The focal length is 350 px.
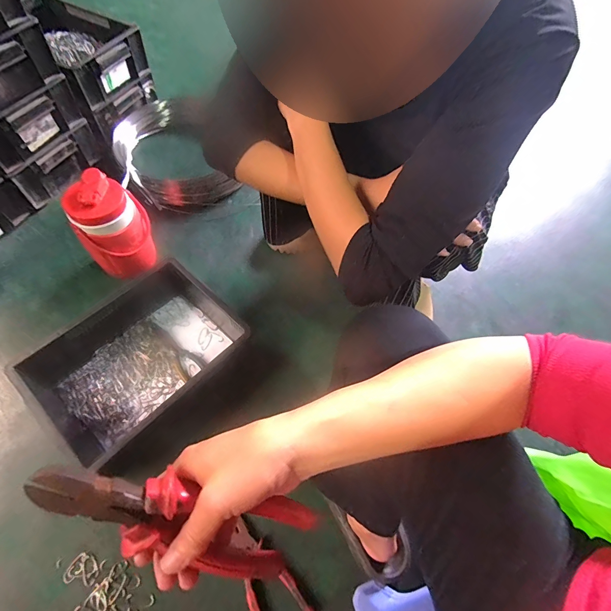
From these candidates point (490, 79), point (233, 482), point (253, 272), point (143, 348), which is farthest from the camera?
point (253, 272)

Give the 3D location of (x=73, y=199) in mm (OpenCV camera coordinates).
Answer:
(-431, -197, 654)

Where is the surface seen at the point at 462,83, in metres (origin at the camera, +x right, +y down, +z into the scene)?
(0.173, -0.245, 0.388)

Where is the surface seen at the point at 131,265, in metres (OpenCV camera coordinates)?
(-0.383, -0.089, 0.773)

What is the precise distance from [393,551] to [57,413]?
1.961 ft

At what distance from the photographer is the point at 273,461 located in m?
0.221

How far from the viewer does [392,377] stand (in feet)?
0.860

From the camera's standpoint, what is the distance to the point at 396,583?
1.759 ft

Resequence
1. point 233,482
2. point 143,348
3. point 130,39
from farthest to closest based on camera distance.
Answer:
point 130,39, point 143,348, point 233,482

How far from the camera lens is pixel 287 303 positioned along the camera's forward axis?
0.803 metres

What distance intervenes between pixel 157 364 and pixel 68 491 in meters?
0.533

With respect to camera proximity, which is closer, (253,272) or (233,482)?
(233,482)

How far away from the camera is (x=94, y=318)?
0.712 m

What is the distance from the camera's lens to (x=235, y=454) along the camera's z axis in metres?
0.218

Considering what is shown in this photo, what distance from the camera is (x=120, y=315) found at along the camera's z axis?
0.747 m

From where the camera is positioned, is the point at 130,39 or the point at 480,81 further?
the point at 130,39

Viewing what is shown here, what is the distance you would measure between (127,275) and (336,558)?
0.686 meters

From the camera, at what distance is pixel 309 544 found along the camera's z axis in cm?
59.4

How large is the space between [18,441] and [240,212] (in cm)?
65.6

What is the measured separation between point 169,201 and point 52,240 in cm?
28.4

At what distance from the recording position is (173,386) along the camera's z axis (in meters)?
0.697

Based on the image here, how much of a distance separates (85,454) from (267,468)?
0.549 meters

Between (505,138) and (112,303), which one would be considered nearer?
(505,138)
